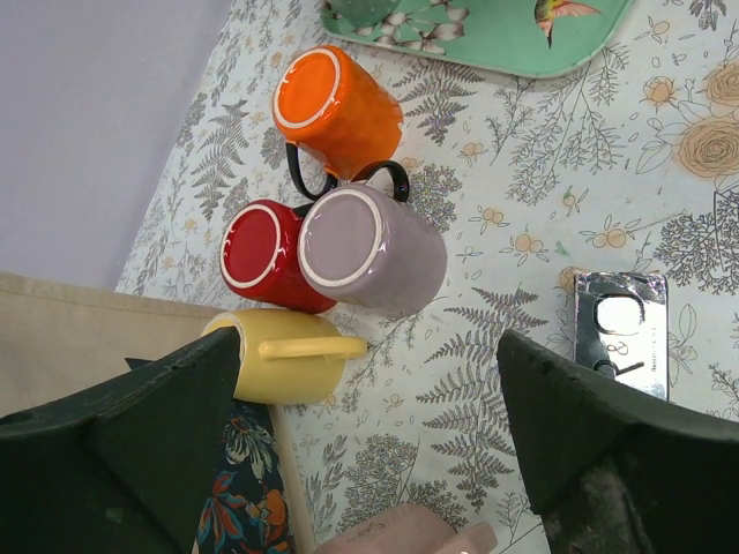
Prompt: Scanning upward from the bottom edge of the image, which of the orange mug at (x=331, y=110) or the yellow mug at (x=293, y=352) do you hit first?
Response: the yellow mug

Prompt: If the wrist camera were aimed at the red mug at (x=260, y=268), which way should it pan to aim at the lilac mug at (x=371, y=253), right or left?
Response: right

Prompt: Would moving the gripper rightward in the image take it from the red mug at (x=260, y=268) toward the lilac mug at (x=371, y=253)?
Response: yes

